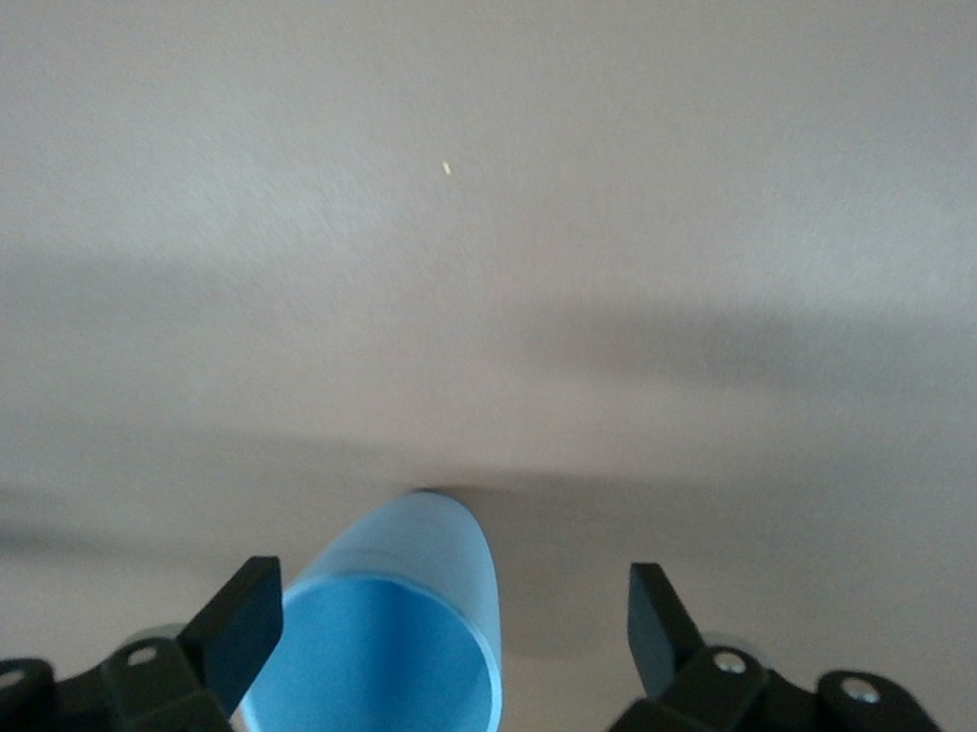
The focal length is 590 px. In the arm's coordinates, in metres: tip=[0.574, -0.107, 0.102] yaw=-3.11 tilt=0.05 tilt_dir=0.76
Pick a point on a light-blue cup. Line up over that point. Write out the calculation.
Light-blue cup: pixel (402, 626)
Going straight down, the gripper lands at: (480, 481)
Gap right in the picture: about -0.033 m
Gap up in the picture: about -0.057 m
Picture right, in the arm's axes = (cos(yaw), sin(yaw)) = (cos(-3.11), sin(-3.11)) = (-1.000, -0.032)
Picture up, in the arm's axes = (-sin(yaw), cos(yaw)) = (0.032, -1.000)
Move = gap right * picture right + gap up * picture up = -0.033 * (-1.000, -0.032) + (-0.057) * (0.032, -1.000) = (0.031, 0.058) m
Target = tip + move = (0.574, -0.107) + (0.031, 0.058) = (0.605, -0.049) m
Length of the move = sqrt(0.031^2 + 0.058^2) = 0.066 m
Lined up before moving (within 0.02 m)? 0.066 >= 0.02, so no
